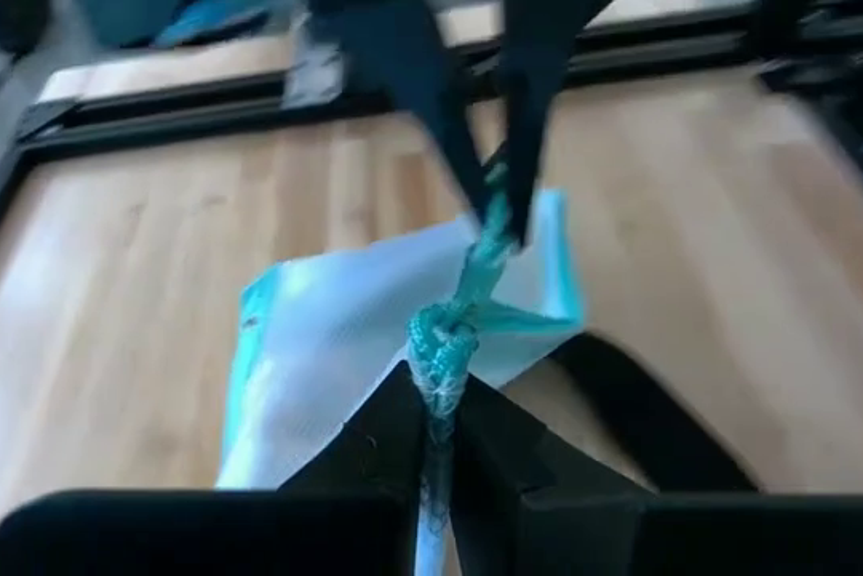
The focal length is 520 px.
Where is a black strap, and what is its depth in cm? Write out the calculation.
Pixel: (686, 463)
Edges: (625, 450), (675, 402)
Apparent size = sqrt((675 - 625)^2 + (450 - 402)^2) = 69 px
True size ≈ 3.9 cm
Depth = focal length * true size / apparent size = 520 * 3.9 / 69 = 29.4 cm
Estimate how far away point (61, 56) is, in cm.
261.7
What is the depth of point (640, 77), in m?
0.490
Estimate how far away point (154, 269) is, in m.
0.437
